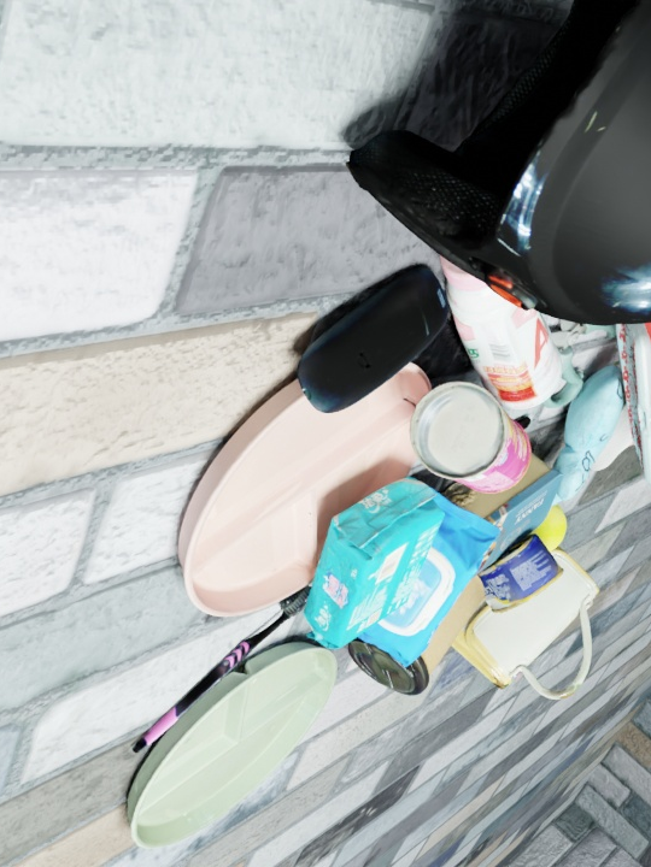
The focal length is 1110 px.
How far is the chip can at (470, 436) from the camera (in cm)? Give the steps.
Opposite edges: (410, 438), (528, 438)
Actual span across the view ≈ 9.3 cm
Span in the image = 528 - 410 = 118 px
Distance = focal length × actual span / span in the image = 1110 × 9.3 / 118 = 87.5 cm
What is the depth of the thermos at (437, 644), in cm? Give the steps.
Opposite edges: (353, 662), (484, 593)
Actual span across the view ≈ 14.8 cm
Span in the image = √((484 - 353)² + (662 - 593)²) = 148 px
Distance = focal length × actual span / span in the image = 1110 × 14.8 / 148 = 111.0 cm
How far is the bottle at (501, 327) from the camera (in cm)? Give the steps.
Opposite edges: (440, 257), (519, 414)
Actual span across the view ≈ 13.1 cm
Span in the image = √((519 - 440)² + (414 - 257)²) = 176 px
Distance = focal length × actual span / span in the image = 1110 × 13.1 / 176 = 82.6 cm
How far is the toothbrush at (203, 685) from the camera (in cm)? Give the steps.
Opposite edges: (138, 751), (309, 588)
Actual span across the view ≈ 19.2 cm
Span in the image = √((309 - 138)² + (751 - 588)²) = 236 px
Distance = focal length × actual span / span in the image = 1110 × 19.2 / 236 = 90.3 cm
